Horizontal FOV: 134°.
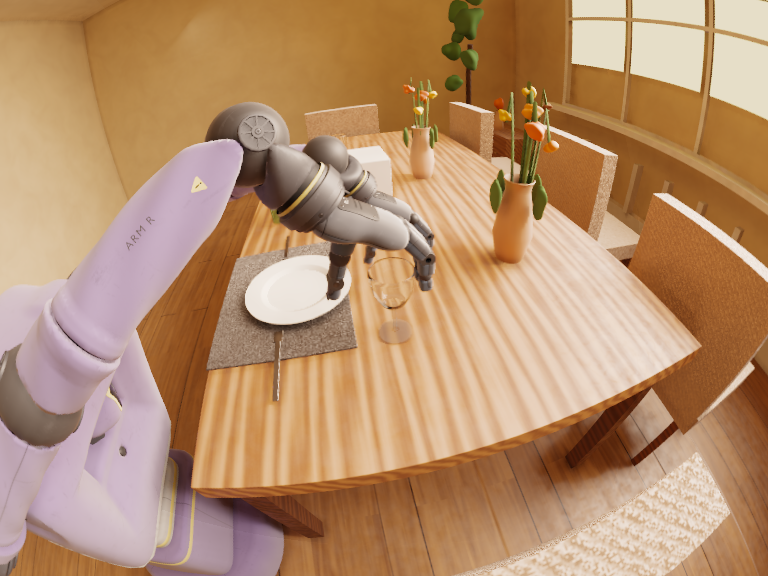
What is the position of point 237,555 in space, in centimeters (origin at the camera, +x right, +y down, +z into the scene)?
(-44.5, 81.2, 69.1)

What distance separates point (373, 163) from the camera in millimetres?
1091

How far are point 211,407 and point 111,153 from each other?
184.44 inches

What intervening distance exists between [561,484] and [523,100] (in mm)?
4342

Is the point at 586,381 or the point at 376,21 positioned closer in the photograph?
the point at 586,381

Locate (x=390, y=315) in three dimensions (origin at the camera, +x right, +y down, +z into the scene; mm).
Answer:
(14, 60, 711)

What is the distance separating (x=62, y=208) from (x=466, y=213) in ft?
12.888

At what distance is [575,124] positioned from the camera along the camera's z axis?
2.814 metres

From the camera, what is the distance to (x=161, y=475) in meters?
0.522

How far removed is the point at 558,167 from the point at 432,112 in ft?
9.674

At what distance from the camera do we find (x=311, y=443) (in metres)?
0.484

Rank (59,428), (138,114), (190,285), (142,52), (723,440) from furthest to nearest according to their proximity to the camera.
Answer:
(138,114)
(142,52)
(190,285)
(723,440)
(59,428)

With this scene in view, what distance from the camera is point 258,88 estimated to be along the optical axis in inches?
125.64

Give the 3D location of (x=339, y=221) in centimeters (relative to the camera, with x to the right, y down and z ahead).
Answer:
(-3.6, -5.5, 26.4)

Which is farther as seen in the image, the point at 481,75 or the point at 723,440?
the point at 481,75

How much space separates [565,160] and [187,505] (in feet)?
6.229

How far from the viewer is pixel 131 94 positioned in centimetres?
273.8

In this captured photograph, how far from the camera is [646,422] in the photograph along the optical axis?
3.514 feet

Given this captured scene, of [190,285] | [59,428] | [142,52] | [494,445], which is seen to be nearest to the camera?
[59,428]

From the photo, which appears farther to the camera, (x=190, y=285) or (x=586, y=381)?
(x=190, y=285)

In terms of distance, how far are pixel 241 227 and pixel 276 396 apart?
8.723 feet

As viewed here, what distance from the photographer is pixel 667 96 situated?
61.99 inches

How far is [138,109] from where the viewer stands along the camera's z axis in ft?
9.477
